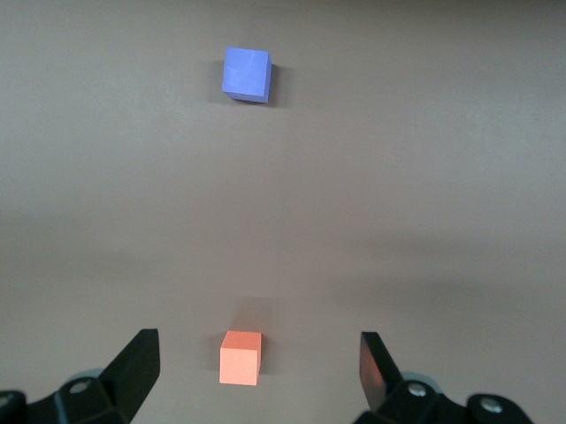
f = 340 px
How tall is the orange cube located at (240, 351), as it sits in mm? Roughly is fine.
I'd say 57 mm.
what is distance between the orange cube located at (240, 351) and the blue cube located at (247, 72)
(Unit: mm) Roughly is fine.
approx 424 mm
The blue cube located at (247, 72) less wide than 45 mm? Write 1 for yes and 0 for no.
0
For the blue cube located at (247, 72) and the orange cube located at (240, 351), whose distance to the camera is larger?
The orange cube is more distant.
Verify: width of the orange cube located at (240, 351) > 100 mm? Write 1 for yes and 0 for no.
0
